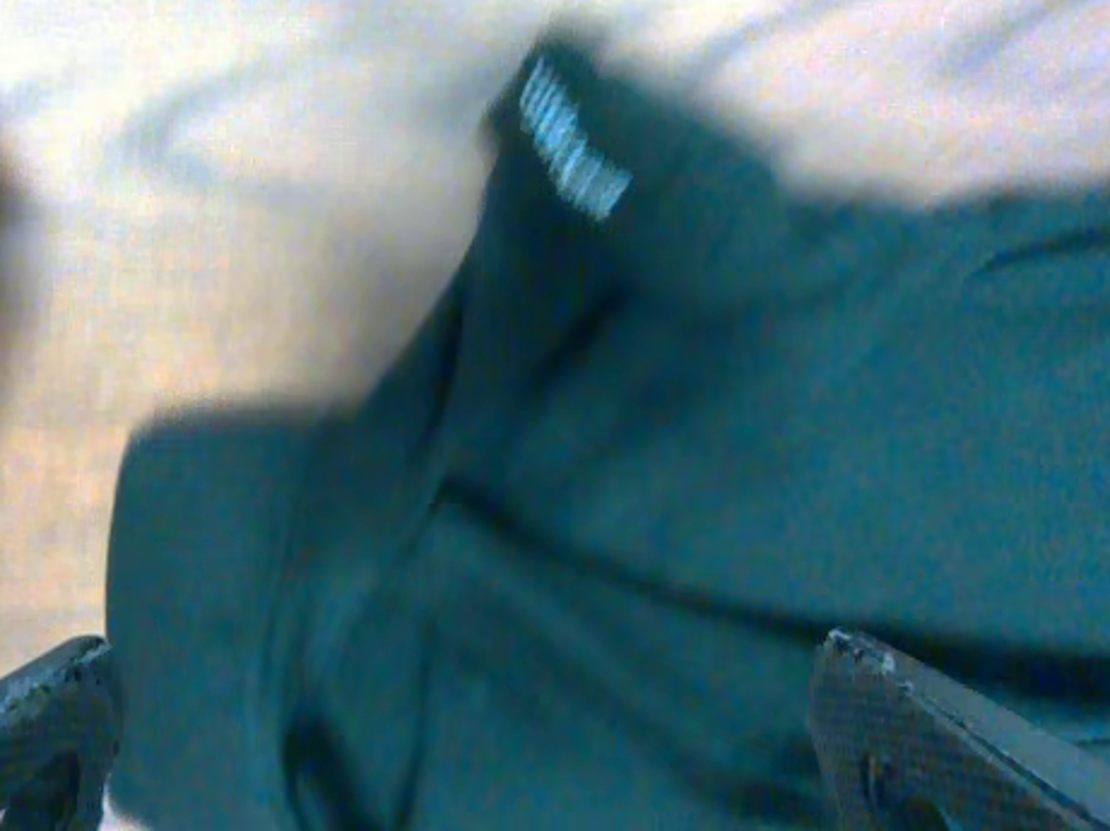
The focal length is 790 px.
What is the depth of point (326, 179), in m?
0.284
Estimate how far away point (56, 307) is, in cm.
27.3
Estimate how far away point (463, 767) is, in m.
0.229
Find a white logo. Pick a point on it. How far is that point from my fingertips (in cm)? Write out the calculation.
Where the fingertips would meet: at (461, 675), depth ≈ 9.5 cm
White logo: at (588, 179), depth ≈ 25.2 cm
Forward = object depth - fingertip depth = 25.2 - 9.5 = 15.7 cm
Right of the fingertips ≈ 3.9 cm
Down from the fingertips ≈ -10.4 cm
Total distance = sqrt(forward^2 + right^2 + down^2) = sqrt(15.7^2 + 3.9^2 + (-10.4)^2) = 19.2 cm
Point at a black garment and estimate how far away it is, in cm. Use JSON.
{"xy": [764, 417], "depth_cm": 25.7}
